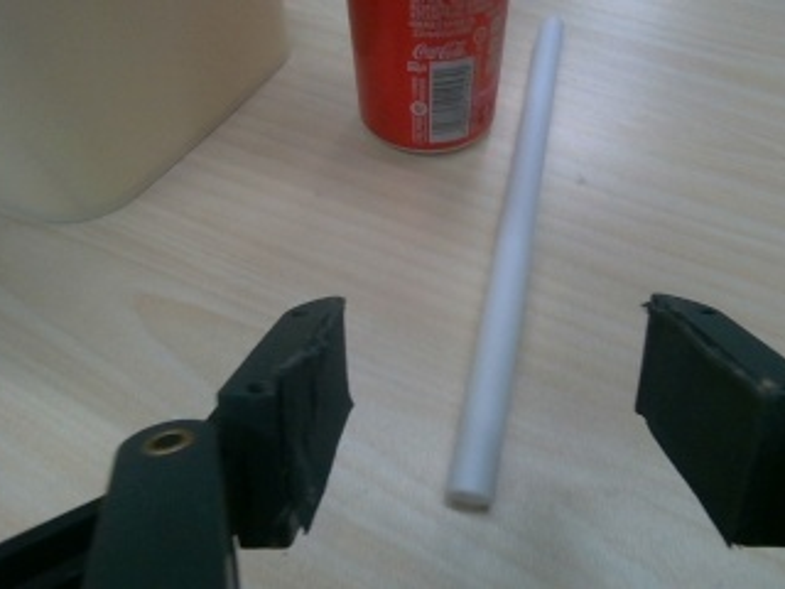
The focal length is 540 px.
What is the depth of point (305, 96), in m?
0.234
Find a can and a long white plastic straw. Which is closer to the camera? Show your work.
Can: at (425, 42), depth ≈ 17.2 cm
Long white plastic straw: at (479, 438), depth ≈ 14.9 cm
Compare the depths: 14.9 < 17.2
Closer: long white plastic straw
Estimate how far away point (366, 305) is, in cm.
17.7
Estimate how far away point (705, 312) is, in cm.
8.9
